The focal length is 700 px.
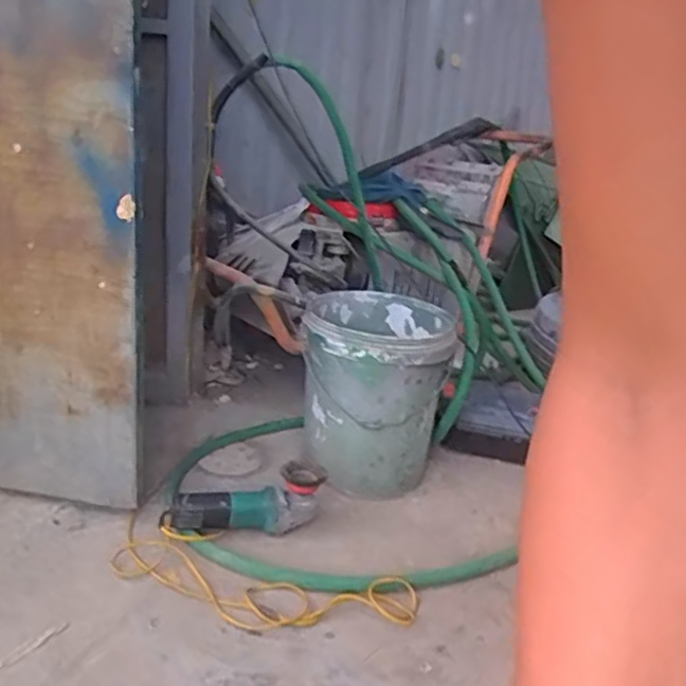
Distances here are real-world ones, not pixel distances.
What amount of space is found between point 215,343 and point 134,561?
795mm

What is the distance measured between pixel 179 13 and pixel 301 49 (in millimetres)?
649

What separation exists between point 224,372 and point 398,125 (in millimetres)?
1150

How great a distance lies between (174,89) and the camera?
1.507 m

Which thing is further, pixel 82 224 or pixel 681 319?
pixel 82 224

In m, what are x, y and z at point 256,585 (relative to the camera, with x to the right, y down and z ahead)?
(-0.140, 0.381, 1.141)

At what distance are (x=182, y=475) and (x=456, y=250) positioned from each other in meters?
1.080

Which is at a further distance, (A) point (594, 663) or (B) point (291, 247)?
(B) point (291, 247)

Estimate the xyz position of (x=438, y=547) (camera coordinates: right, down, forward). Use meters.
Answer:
(0.165, 0.358, 1.297)

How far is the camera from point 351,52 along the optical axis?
2.234 metres

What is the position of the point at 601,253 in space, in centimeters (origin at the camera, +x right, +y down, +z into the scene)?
(9.4, -3.4, 26.3)

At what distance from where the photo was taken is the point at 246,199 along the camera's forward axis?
6.919 feet

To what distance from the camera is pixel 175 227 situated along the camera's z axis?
5.282 ft

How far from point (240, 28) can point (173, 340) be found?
84.8cm

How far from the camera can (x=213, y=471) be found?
1.458 meters

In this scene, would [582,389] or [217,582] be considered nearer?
[582,389]

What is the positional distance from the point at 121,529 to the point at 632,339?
1135mm

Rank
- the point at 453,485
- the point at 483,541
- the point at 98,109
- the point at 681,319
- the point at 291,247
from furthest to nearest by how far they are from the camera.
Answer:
the point at 291,247 → the point at 453,485 → the point at 483,541 → the point at 98,109 → the point at 681,319

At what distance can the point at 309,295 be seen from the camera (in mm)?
1790

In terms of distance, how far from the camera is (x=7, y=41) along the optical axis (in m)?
1.058

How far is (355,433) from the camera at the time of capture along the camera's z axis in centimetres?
137.9

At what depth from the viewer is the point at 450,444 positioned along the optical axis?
161.1cm

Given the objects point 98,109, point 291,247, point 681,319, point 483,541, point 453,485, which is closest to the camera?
point 681,319
